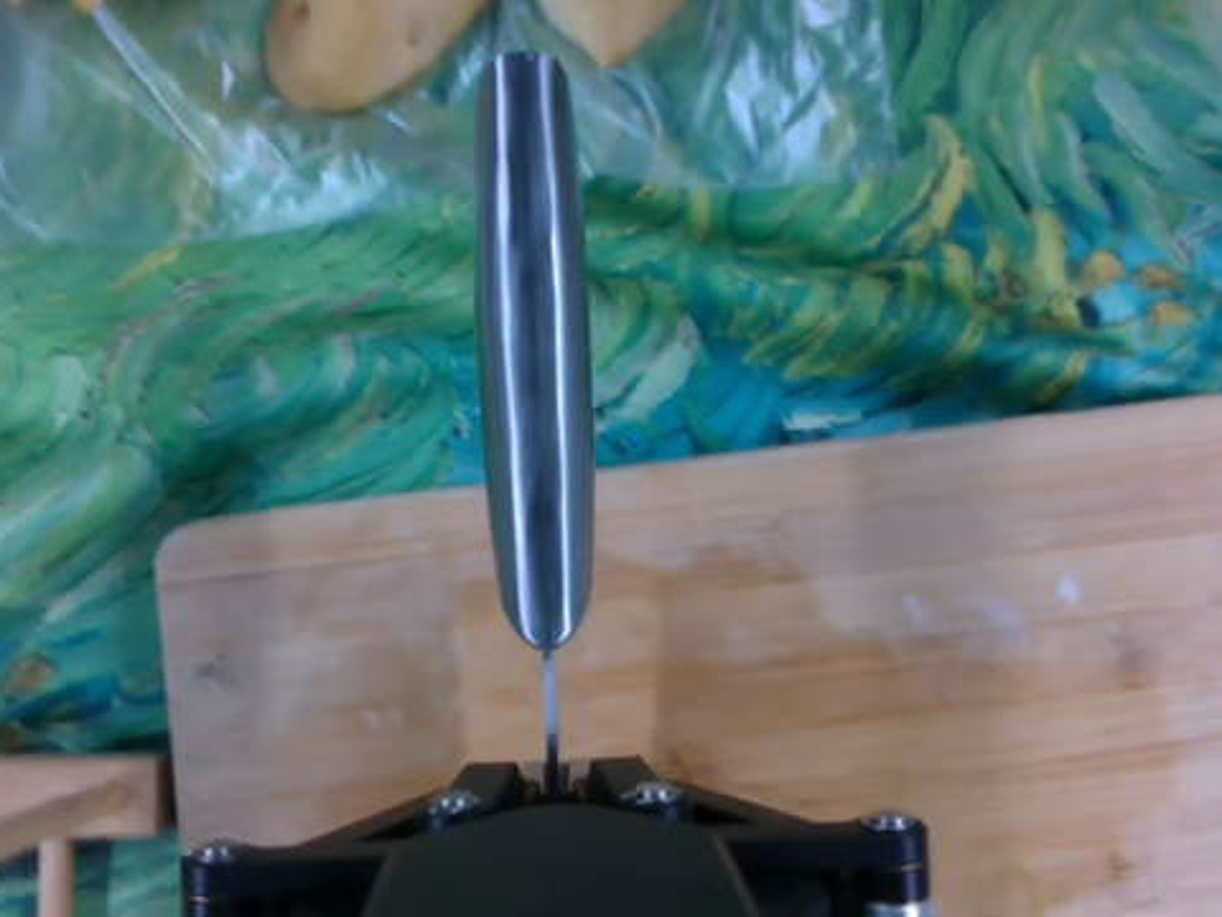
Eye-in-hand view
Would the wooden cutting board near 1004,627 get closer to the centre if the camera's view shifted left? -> no
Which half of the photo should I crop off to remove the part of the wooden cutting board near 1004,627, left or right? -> right
